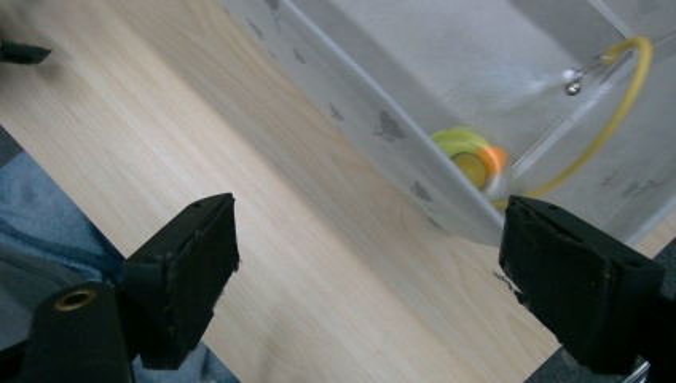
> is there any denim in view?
yes, at the left edge
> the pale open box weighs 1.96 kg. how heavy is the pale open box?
1.96 kg
> From where this photo was taken, how far away is the small yellow-orange toy @ (471, 160)? A rough figure will do.
The camera's distance to the small yellow-orange toy @ (471, 160) comes out to 314 mm.
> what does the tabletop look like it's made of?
it looks like light wood or a wood-look laminate.
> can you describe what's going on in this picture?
a gripper with two black fingers is held over a light wood-look surface, next to a pale open box with small grey shapes printed on its side. inside the box there's a small yellow and orange item and a curved yellow cord or tube with a shiny metal bit near its end. some blue denim shows at the left edge.
